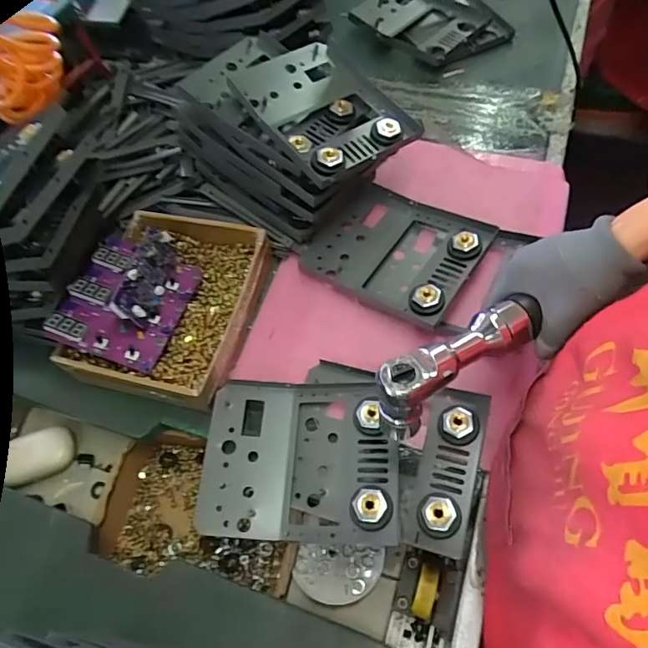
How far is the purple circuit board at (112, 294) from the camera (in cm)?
56.0
